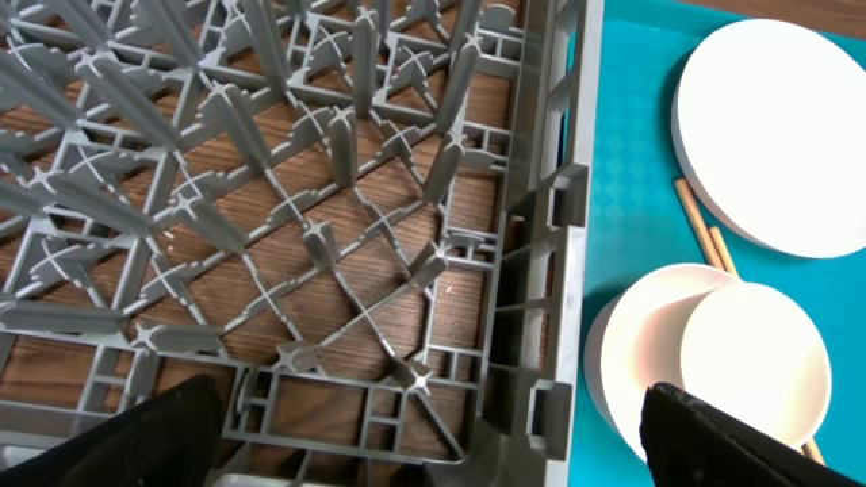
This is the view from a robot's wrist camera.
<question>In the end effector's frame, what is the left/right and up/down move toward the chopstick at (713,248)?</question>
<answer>Go 195 millimetres to the right and 64 millimetres down.</answer>
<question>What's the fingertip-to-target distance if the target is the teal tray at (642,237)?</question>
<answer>The teal tray is 257 millimetres away.</answer>
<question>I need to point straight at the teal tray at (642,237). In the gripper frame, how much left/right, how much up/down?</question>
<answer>To line the gripper up with the teal tray at (642,237) in its own frame, it should move 144 millimetres to the right and 57 millimetres down.</answer>
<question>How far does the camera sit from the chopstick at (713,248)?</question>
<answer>305 millimetres.</answer>
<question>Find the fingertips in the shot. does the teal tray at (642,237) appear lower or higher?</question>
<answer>The teal tray at (642,237) is higher in the shot.</answer>
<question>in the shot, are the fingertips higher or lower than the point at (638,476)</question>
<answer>In the shot, the fingertips appear higher than the point at (638,476).</answer>
